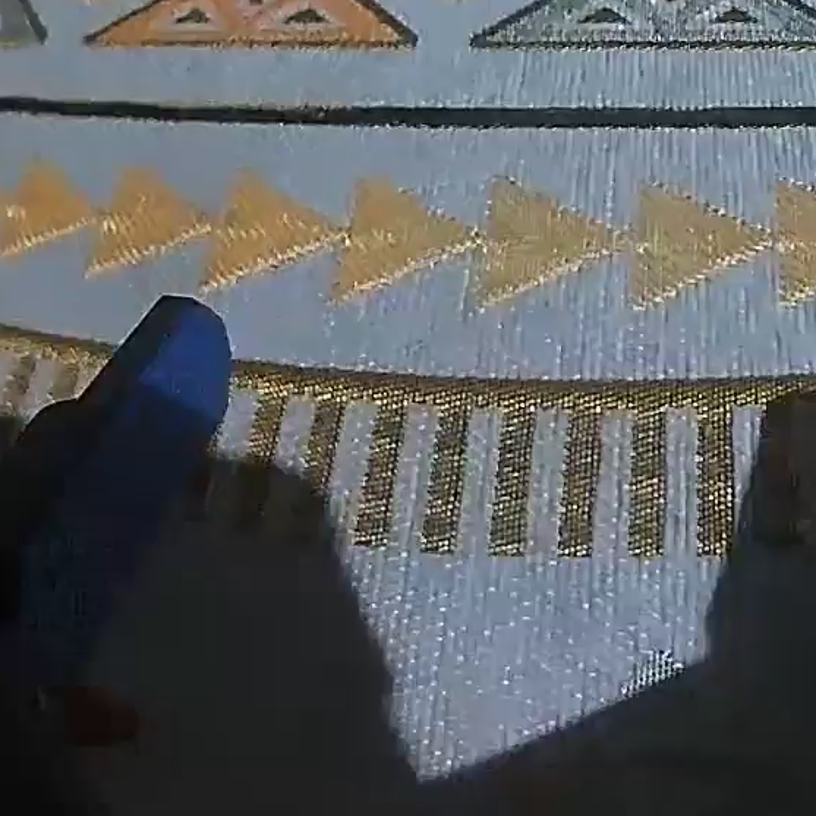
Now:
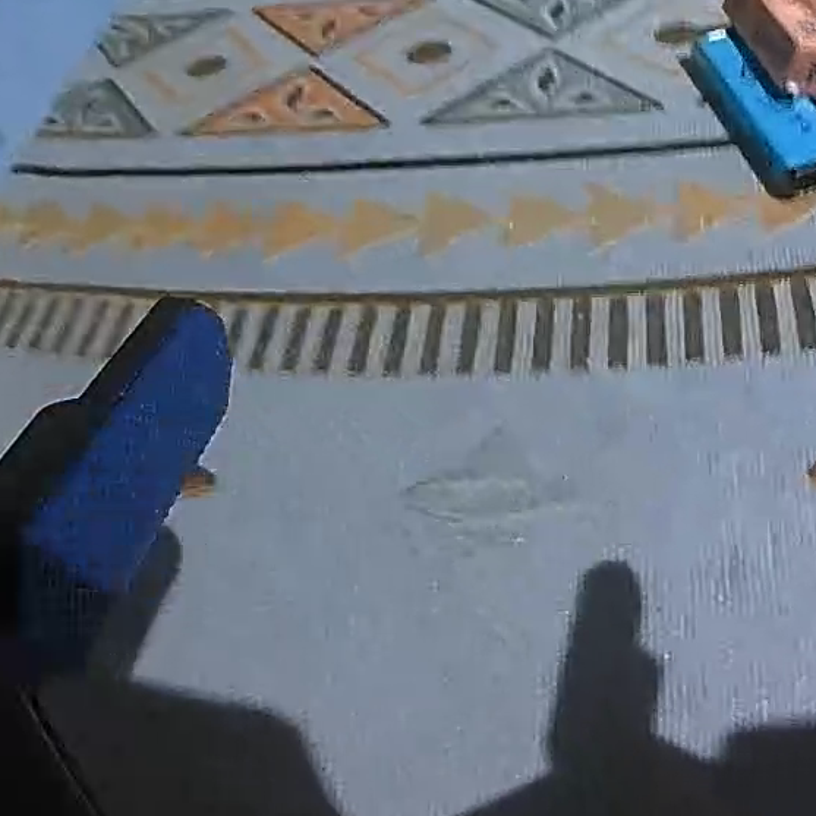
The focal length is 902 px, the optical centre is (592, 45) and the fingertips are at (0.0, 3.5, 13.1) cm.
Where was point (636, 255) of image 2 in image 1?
out of view
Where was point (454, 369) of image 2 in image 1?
[557, 537]
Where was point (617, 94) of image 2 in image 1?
[787, 15]
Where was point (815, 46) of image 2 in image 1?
out of view
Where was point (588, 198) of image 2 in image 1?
[768, 202]
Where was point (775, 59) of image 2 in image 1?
out of view
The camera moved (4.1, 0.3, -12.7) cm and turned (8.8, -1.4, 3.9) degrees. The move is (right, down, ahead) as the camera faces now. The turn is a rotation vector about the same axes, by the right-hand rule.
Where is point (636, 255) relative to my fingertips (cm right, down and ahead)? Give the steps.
In image 1: out of view, so can't triangulate
Estimated depth ≈ 26.5 cm
Right of the camera = (x - centre x) × depth / focal length = (636 - 592) × 26.5 / 902 = 1.3 cm
Down from the camera = (y - centre y) × depth / focal length = (255 - 45) × 26.5 / 902 = 6.2 cm
From the fingertips = (right, down, depth) - fingertips = (1.3, 6.2, 26.5) - (0.0, 3.5, 13.1) = (1.3, 2.7, 13.4) cm
Between the fingers? no
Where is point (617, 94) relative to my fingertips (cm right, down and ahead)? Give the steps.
In image 1: (787, 15)
Lens distortion: small
With the camera's turn undone = (787, 15) rotated by (-8.8, 1.4, -3.9) degrees = (814, 140)
Shift in x = 814 - 617 = 197 px
Pixels from centre = 814 - 592 = 222 px
Depth = (focal length × move right - pixels from centre × move ahead) / shift = (902 × 4.1 - 222 × (-12.7)) / 197 = (3698.2 - (-2819.4)) / 197 = 6517.6 / 197 = 33.1 cm
Right of the camera = (x - centre x) × depth / focal length = (617 - 592) × 33.1 / 902 = 0.9 cm
Down from the camera = (y - centre y) × depth / focal length = (94 - 45) × 33.1 / 902 = 1.8 cm
From the fingertips = (right, down, depth) - fingertips = (0.9, 1.8, 33.1) - (0.0, 3.5, 13.1) = (0.9, -1.7, 20.0) cm
Between the fingers? no
